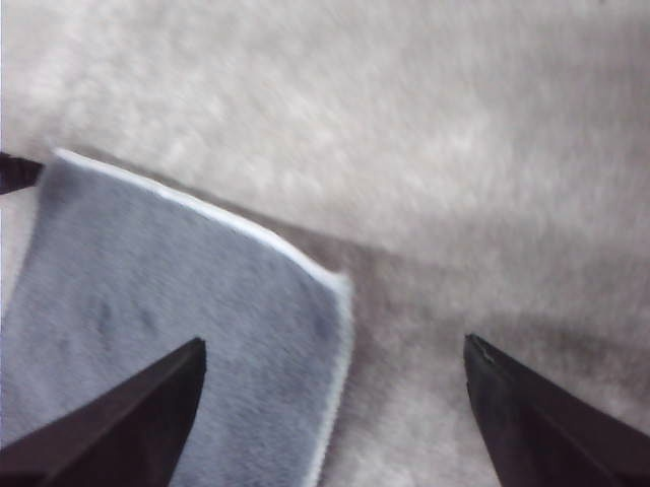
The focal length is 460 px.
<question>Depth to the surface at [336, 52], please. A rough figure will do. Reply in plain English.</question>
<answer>Close to 19 cm.</answer>
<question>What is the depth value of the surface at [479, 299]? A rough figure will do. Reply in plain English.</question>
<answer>Close to 14 cm.</answer>
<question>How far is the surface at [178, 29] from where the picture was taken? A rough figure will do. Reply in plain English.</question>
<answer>Roughly 25 cm.</answer>
